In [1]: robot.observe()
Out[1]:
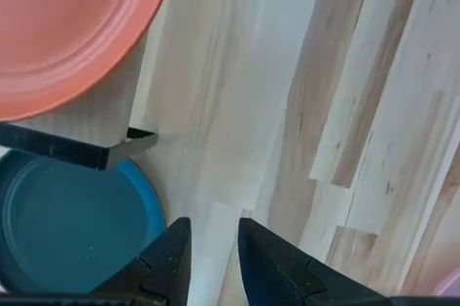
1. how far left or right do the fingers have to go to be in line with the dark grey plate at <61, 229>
15.1 cm to the left
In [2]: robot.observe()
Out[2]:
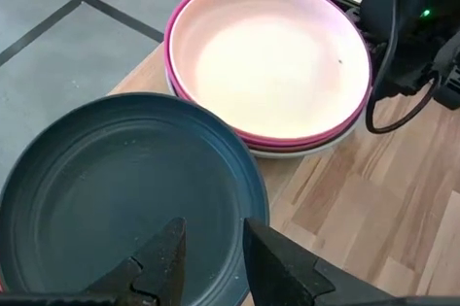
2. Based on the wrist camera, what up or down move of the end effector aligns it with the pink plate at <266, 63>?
5.5 cm up
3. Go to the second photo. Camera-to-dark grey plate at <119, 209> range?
24.5 cm
